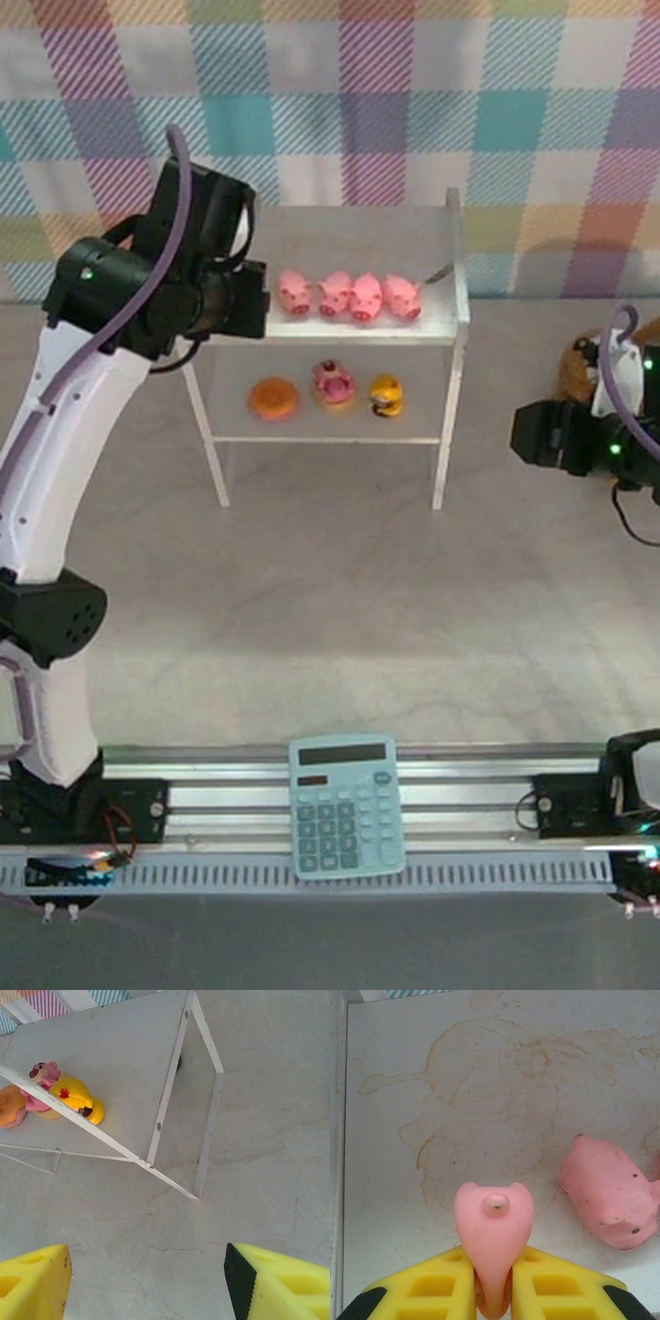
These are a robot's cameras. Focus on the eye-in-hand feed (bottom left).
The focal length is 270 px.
Operator: distance the spot at x=62, y=1279 and the spot at x=169, y=1145
A) 34.5 cm
B) 52.9 cm
Robot: A
Operator: distance the spot at x=257, y=1116 and the counter located at x=132, y=1217
A) 15.5 cm
B) 34.1 cm
C) 50.5 cm
D) 23.0 cm
Robot: D
Operator: distance the spot at x=32, y=1051 and the spot at x=173, y=1231
A) 9.9 cm
B) 31.9 cm
C) 17.7 cm
Robot: B
Operator: distance the spot at x=261, y=1074 and the spot at x=192, y=1301
A) 21.1 cm
B) 32.4 cm
Robot: B
Operator: How far off is the counter located at x=132, y=1217 from whoever took this picture?
A) 64.3 cm
B) 102.4 cm
C) 40.4 cm
D) 163.0 cm
Robot: C
Operator: From the camera, how far is the spot at x=192, y=1301?
A) 67.7 cm
B) 33.5 cm
Robot: B
Operator: What's the z-distance of the spot at x=257, y=1116 from the camera?
A) 155.2 cm
B) 38.4 cm
C) 77.2 cm
Robot: B
